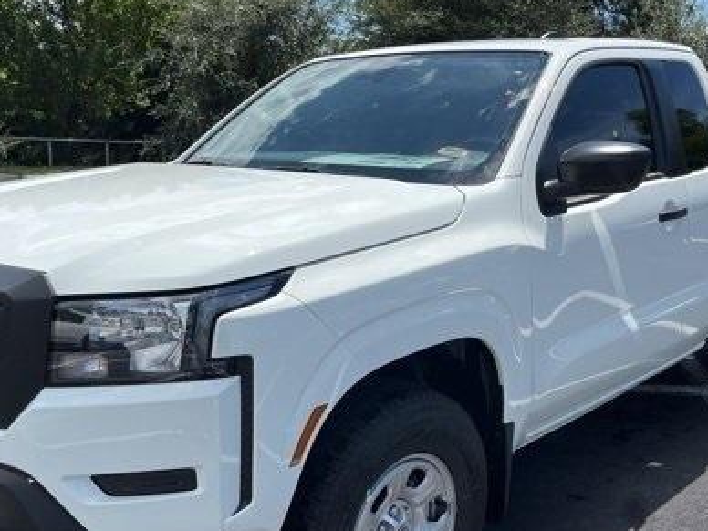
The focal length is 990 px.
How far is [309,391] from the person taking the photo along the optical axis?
8.40 feet

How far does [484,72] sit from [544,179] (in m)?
0.65

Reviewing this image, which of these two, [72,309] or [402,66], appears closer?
[72,309]

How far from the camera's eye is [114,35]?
77.1 ft

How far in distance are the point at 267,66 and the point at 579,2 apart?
7401mm

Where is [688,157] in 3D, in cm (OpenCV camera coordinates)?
(156, -50, 465)

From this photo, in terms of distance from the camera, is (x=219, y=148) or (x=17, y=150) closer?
(x=219, y=148)

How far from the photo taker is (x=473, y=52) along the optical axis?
13.8 feet

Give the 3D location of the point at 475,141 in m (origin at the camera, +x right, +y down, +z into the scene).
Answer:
(0.44, -0.45, 3.60)

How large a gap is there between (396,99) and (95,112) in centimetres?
2112

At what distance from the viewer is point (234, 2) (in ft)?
69.7

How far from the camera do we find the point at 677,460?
487 centimetres

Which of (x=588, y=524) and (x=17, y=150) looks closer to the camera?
(x=588, y=524)

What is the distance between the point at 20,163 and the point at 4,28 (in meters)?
3.36

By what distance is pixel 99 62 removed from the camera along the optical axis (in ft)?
76.3

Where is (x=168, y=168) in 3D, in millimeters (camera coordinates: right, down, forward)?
(-739, -385, 3998)

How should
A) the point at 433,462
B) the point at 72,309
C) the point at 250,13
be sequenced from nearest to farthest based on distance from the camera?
the point at 72,309
the point at 433,462
the point at 250,13

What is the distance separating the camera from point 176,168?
3.99 m

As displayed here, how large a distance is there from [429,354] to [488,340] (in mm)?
196

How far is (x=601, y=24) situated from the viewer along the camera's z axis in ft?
82.4

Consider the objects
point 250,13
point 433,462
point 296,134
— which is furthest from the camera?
point 250,13

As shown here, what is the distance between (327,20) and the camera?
21.9 m

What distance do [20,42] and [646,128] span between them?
2090 centimetres
